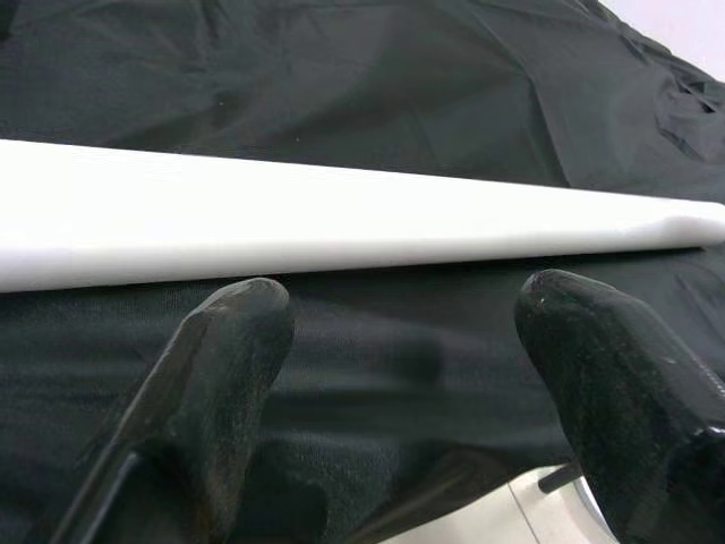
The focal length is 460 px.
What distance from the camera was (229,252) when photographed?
0.410 feet

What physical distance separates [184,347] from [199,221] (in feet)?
0.201

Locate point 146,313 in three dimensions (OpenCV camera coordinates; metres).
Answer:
(-0.057, 0.011, 0.121)

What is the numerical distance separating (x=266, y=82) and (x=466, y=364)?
160 mm

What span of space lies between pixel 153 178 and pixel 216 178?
16 mm

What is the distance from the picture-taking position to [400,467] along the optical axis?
0.428 feet

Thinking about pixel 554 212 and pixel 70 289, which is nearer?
pixel 70 289

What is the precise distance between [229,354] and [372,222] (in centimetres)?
8.4

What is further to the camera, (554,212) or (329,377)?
(554,212)

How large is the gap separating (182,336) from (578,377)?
63mm

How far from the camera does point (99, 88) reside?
184 millimetres

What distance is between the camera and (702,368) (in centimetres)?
6.2

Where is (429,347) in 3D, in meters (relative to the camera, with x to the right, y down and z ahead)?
(0.022, 0.025, 0.151)

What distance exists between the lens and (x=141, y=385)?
63 millimetres

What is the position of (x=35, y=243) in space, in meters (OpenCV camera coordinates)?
(-0.076, -0.007, 0.106)

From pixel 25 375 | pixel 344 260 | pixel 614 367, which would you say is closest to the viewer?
pixel 614 367

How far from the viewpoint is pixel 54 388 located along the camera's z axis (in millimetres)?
108

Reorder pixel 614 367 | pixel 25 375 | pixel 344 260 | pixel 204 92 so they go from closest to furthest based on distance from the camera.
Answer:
pixel 614 367 < pixel 25 375 < pixel 344 260 < pixel 204 92

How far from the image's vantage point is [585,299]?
0.079 meters

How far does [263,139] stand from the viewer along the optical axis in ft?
0.629

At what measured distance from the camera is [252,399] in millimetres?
77

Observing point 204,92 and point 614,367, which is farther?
point 204,92

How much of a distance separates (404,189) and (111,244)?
89mm
